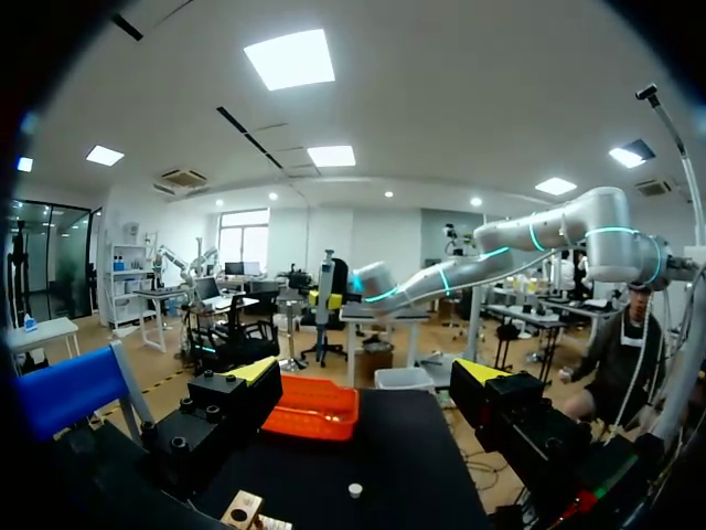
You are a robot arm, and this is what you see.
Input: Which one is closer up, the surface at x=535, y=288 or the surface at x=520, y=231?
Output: the surface at x=520, y=231
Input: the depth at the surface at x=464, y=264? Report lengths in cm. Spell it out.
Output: sixty-five centimetres
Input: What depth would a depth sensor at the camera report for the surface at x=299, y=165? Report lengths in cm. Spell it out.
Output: three hundred nineteen centimetres
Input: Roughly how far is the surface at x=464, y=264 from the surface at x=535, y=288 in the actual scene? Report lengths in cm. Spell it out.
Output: four hundred thirteen centimetres
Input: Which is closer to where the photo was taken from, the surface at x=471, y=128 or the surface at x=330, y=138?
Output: the surface at x=471, y=128
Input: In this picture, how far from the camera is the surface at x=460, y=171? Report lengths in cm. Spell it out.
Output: three hundred twenty-two centimetres
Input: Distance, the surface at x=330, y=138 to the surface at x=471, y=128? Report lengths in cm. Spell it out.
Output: one hundred sixty-four centimetres
